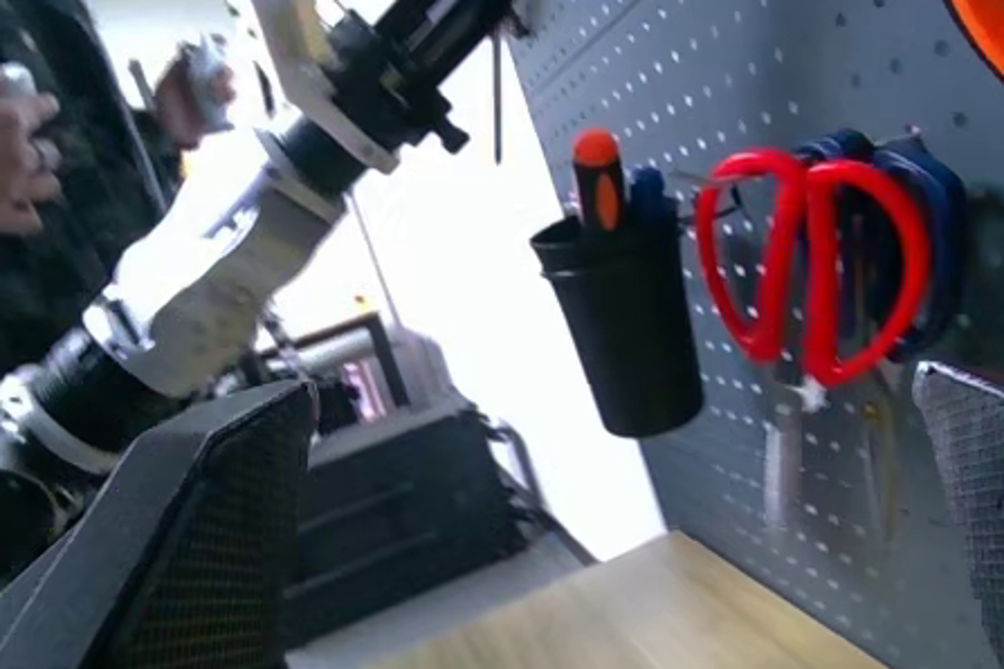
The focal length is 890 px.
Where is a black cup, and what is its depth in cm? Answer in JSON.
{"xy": [618, 281], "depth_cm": 43.6}
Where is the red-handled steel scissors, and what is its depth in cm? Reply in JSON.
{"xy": [807, 185], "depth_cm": 30.2}
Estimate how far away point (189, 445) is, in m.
0.076
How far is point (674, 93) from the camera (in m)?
0.506
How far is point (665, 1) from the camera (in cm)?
47.4
